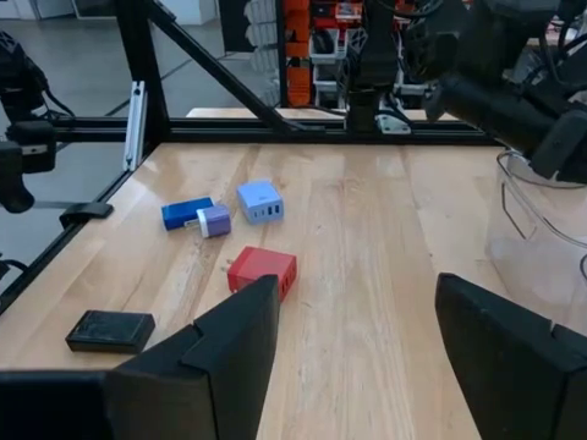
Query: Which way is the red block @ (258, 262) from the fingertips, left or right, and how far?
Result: 0.071 m left.
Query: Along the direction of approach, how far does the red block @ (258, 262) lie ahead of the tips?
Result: 0.253 m.
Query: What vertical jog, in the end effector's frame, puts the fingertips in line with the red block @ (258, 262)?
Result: 0.119 m down.
